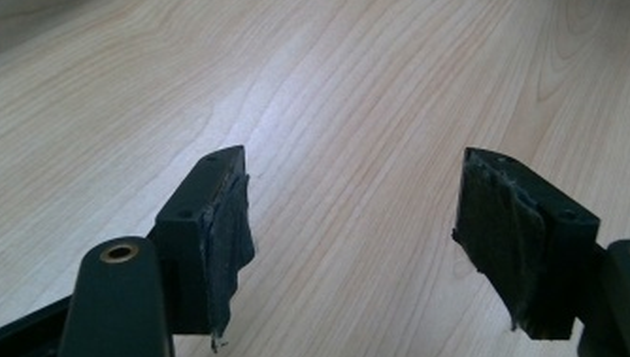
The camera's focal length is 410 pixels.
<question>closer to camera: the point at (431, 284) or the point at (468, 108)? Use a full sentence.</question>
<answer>Comparing the point at (431, 284) with the point at (468, 108), the nearer to the camera is the point at (431, 284).</answer>
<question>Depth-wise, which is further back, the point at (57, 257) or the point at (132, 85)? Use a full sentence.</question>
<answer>Checking the point at (57, 257) against the point at (132, 85), the farther from the camera turns out to be the point at (132, 85).</answer>
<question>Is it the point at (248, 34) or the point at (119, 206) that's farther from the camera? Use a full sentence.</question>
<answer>Between the point at (248, 34) and the point at (119, 206), the more distant from the lens is the point at (248, 34).</answer>
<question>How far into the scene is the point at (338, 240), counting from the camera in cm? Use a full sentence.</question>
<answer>The distance from the camera to the point at (338, 240) is 17.1 cm.</answer>
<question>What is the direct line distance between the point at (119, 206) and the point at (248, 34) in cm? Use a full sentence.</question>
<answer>The vector from the point at (119, 206) to the point at (248, 34) has a length of 10.2 cm.</answer>
